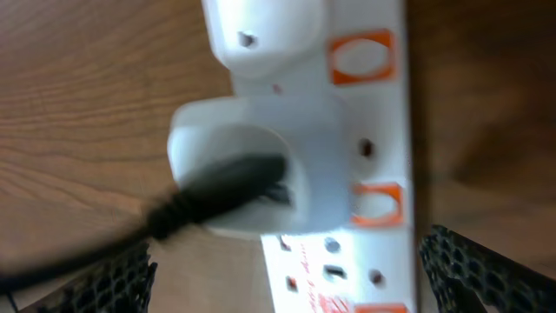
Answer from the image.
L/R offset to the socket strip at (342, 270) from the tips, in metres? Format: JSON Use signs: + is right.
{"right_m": 0.029}

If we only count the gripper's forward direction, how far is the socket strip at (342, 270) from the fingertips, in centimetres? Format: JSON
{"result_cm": 1.7}

